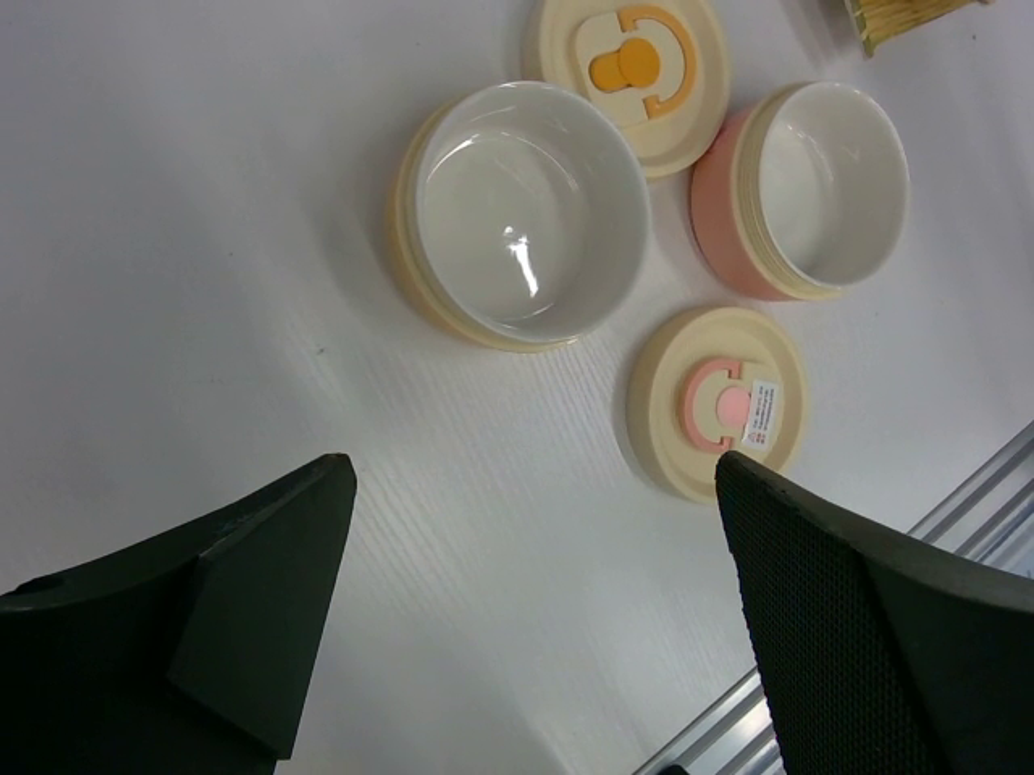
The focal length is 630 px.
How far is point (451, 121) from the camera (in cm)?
25.0
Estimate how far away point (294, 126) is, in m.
0.274
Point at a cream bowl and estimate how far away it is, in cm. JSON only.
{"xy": [525, 212], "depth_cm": 30.9}
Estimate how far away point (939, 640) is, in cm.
6.7
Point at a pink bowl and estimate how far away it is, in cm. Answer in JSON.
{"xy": [808, 184], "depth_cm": 37.6}
